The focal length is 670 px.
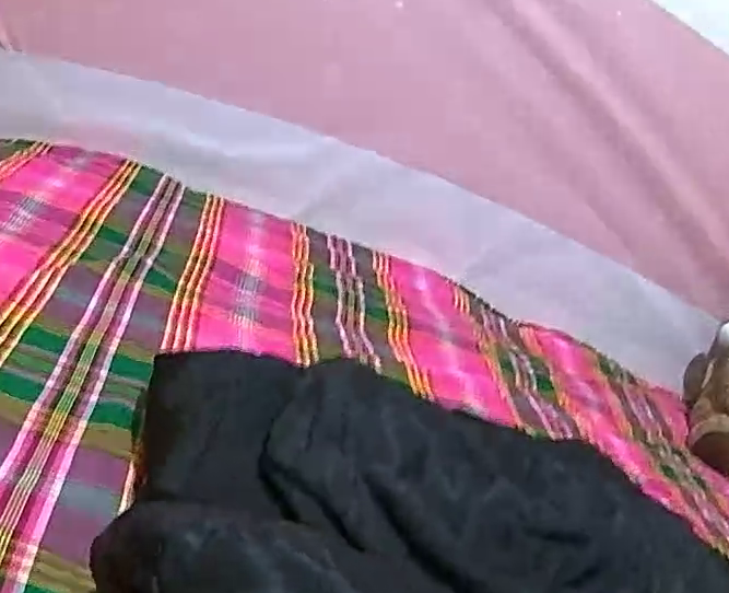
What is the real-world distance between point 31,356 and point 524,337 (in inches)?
32.77

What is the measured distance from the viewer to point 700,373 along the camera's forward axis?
1.24 meters

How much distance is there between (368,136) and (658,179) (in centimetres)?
51.0

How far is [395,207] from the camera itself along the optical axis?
1086 millimetres

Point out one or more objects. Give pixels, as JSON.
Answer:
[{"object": "large black padded jacket", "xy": [506, 546]}]

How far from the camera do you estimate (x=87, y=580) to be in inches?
11.13

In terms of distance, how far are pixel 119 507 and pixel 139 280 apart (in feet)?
1.15

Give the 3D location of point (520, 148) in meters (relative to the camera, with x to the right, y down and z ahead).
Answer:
(0.253, -0.251, 1.070)

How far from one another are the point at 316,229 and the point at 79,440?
0.73m

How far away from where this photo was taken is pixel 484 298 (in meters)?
1.16

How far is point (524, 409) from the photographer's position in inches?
32.43

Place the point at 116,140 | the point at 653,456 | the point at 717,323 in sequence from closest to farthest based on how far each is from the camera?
the point at 653,456
the point at 116,140
the point at 717,323

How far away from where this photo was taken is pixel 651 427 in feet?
3.35

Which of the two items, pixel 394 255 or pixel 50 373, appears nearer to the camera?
pixel 50 373

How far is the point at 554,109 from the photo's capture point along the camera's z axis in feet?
3.45

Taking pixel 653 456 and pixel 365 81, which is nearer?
pixel 653 456

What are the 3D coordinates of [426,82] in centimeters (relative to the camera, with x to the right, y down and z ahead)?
(9.8, -34.0, 102.2)

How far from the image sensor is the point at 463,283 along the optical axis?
1.14 meters
